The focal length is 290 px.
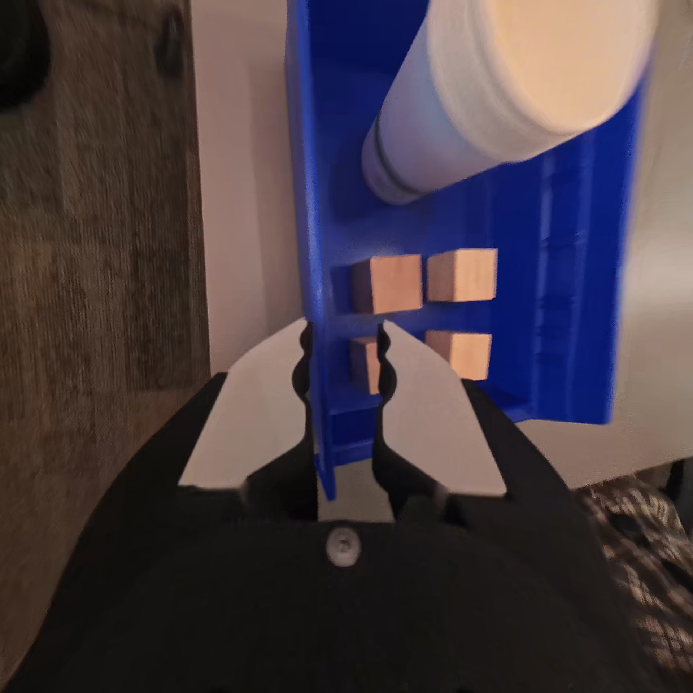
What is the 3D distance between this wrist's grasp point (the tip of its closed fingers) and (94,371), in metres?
0.962

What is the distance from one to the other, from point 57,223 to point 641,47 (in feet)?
3.531

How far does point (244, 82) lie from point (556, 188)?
9.32 inches

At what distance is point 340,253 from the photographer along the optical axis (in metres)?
0.231

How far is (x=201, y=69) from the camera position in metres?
0.187

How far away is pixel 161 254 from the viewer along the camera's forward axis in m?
0.821

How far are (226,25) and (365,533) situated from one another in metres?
0.288

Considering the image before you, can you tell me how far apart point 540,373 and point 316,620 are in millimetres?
270

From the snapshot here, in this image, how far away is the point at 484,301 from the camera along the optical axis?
0.931 feet

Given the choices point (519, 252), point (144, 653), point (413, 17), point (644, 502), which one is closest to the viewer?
point (144, 653)

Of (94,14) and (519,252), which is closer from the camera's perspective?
(519,252)

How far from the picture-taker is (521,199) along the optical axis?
0.806 ft

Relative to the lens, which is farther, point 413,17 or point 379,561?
point 413,17

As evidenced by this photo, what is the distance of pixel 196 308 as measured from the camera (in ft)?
2.845

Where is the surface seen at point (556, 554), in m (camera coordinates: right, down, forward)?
(0.038, 0.037, 0.052)

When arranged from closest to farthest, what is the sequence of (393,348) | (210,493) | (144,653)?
(144,653) < (210,493) < (393,348)

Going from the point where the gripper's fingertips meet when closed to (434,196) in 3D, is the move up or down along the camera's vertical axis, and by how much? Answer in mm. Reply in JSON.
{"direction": "up", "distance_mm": 120}

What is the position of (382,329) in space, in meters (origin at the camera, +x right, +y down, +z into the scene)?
(0.015, -0.007, 0.119)

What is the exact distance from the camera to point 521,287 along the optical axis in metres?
0.255

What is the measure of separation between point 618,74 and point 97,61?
112.1 centimetres

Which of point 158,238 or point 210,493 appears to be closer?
point 210,493

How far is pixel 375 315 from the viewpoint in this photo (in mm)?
249

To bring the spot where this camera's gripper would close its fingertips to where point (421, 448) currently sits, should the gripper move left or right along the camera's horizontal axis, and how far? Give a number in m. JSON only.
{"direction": "right", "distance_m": 0.019}

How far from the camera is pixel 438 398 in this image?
3.34 inches

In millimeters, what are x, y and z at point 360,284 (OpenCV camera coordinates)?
(11, -47, 221)

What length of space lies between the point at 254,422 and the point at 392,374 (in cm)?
4.5

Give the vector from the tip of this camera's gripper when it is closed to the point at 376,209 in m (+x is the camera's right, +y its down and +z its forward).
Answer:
(0.025, -0.102, 0.093)
